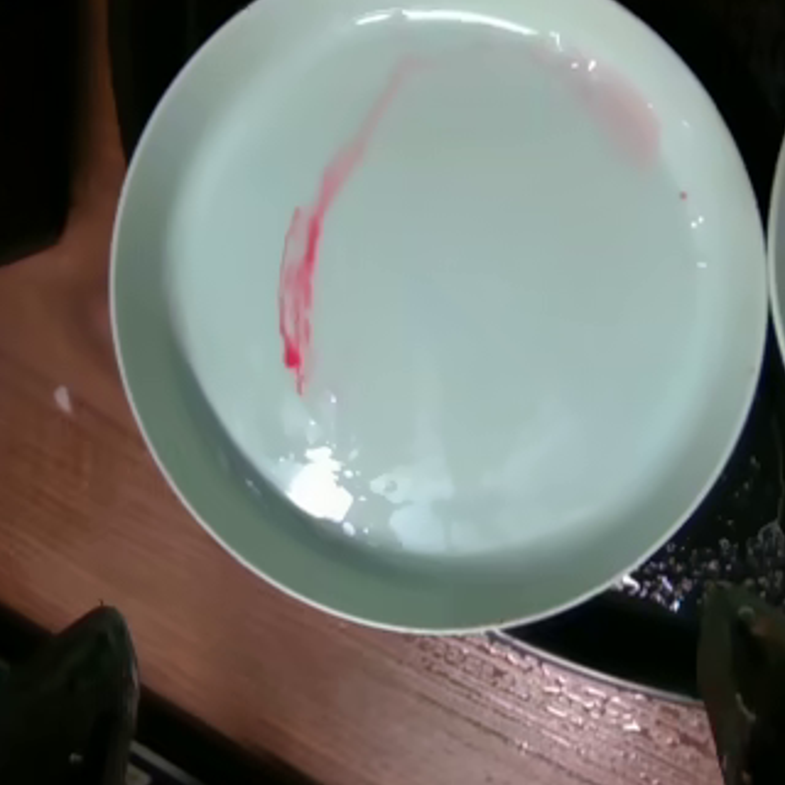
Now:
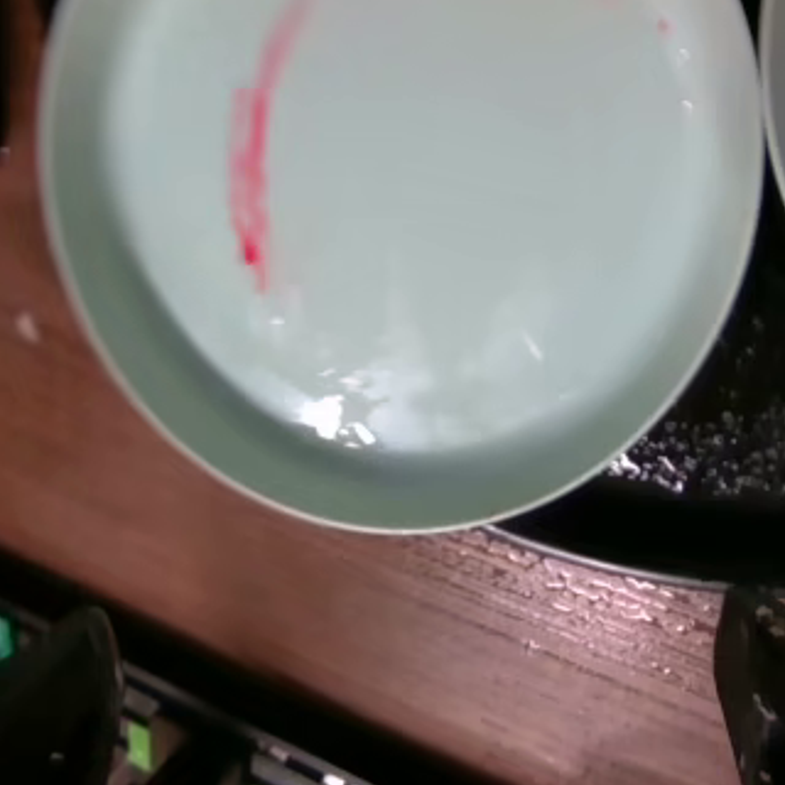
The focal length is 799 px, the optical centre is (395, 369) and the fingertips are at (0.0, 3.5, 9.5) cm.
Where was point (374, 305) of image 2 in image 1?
[404, 417]
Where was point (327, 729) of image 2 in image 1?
out of view
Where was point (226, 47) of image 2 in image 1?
[289, 174]
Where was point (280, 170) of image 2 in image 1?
[325, 287]
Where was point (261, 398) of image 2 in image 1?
[288, 491]
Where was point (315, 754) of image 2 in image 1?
out of view
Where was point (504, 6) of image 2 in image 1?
[542, 165]
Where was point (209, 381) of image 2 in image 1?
[241, 470]
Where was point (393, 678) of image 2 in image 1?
[386, 768]
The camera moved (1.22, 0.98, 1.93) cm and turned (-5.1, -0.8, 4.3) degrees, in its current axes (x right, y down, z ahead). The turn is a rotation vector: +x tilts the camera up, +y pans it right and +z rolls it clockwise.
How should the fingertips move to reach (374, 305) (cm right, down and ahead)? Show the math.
Same point in image 1: (404, 417)
Lens distortion: small
Without the rotation = (404, 417) rotated by (5.1, 0.8, -4.3) degrees = (416, 345)
Shift in x = 416 - 374 = 42 px
Pixels from centre = 416 - 395 = 21 px
Depth = (focal length * move right - pixels from centre * move ahead) / shift = (799 * 1.22 - 21 * 1.93) / 42 = (974.78 - 40.53) / 42 = 934.25 / 42 = 22.2 cm
Right of the camera = (x - centre x) * depth / focal length = (374 - 395) * 22.2 / 799 = -0.6 cm
Down from the camera = (y - centre y) * depth / focal length = (305 - 369) * 22.2 / 799 = -1.8 cm
From the fingertips = (right, down, depth) - fingertips = (-0.6, -1.8, 22.2) - (0.0, 3.5, 9.5) = (-0.6, -5.3, 12.7) cm
Between the fingers? no
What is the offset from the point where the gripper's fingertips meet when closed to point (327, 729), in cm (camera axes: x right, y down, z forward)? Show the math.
Same point in image 1: out of view, so can't triangulate
Depth by eye ~ 31.3 cm
Right of the camera = (x - centre x) * depth / focal length = (327 - 395) * 31.3 / 799 = -2.7 cm
Down from the camera = (y - centre y) * depth / focal length = (729 - 369) * 31.3 / 799 = 14.1 cm
From the fingertips = (right, down, depth) - fingertips = (-2.7, 14.1, 31.3) - (0.0, 3.5, 9.5) = (-2.7, 10.6, 21.8) cm
Between the fingers? no
